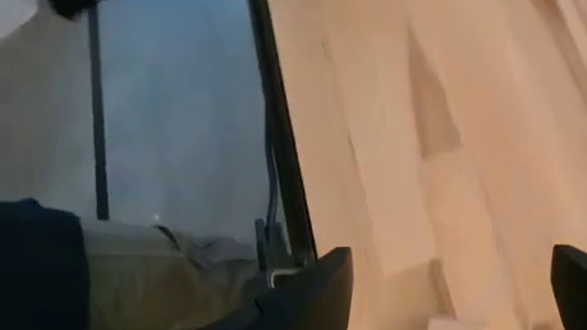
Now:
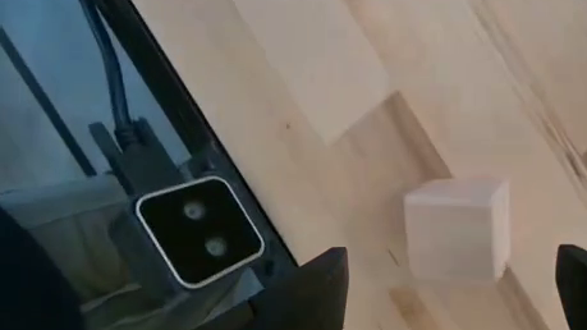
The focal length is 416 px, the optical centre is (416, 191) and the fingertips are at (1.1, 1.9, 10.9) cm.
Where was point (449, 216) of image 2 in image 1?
out of view
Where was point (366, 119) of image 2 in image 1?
[415, 268]
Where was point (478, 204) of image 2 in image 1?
out of view
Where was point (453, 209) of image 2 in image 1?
out of view
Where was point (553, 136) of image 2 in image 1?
[518, 312]
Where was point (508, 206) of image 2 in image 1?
out of view
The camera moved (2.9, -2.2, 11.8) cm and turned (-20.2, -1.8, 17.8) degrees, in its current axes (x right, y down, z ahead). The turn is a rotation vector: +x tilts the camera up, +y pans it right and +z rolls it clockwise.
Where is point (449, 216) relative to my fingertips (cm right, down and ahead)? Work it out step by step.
Same point in image 1: out of view, so can't triangulate
Depth by eye ≈ 13.8 cm
Right of the camera = (x - centre x) · depth / focal length = (449 - 416) · 13.8 / 416 = 1.1 cm
Down from the camera = (y - centre y) · depth / focal length = (216 - 191) · 13.8 / 416 = 0.8 cm
Offset = (right, down, depth) - fingertips = (1.1, 0.8, 13.8) - (1.1, 1.9, 10.9) = (0.0, -1.1, 2.9) cm
Would the fingertips close on that exact spot? no
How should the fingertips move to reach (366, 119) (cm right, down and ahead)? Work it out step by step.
Same point in image 1: (415, 268)
Lens distortion: small
Without the rotation = (415, 268) rotated by (20.2, 1.8, -17.8) degrees = (429, 117)
Parallax in x = 429 - 366 = 63 px
Pixels from centre = 429 - 416 = 13 px
Depth = (focal length · move right - pixels from centre · move ahead) / parallax = (416 · 2.9 - 13 · 11.8) / 63 = (1206.4 - 153.4) / 63 = 1053 / 63 = 16.7 cm
Right of the camera = (x - centre x) · depth / focal length = (366 - 416) · 16.7 / 416 = -2.0 cm
Down from the camera = (y - centre y) · depth / focal length = (119 - 191) · 16.7 / 416 = -2.9 cm
Offset = (right, down, depth) - fingertips = (-2.0, -2.9, 16.7) - (1.1, 1.9, 10.9) = (-3.1, -4.8, 5.8) cm
Would the fingertips close on that exact spot? no
